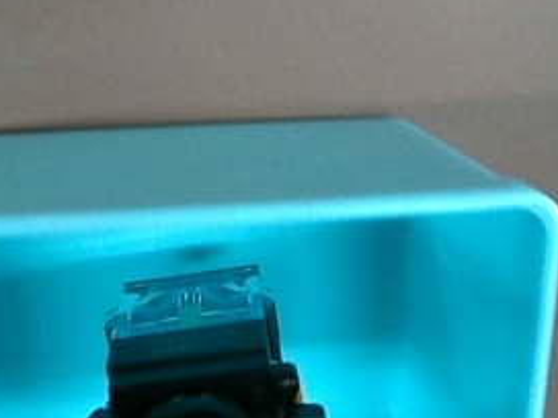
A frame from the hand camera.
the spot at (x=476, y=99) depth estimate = 0.201 m.
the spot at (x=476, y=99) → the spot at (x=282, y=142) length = 0.058 m.
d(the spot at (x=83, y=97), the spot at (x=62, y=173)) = 0.041 m.
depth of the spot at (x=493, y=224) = 0.158 m.
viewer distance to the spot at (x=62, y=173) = 0.155 m.
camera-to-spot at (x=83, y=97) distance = 0.191 m.
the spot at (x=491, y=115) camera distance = 0.204 m.
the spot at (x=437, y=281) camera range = 0.193 m.
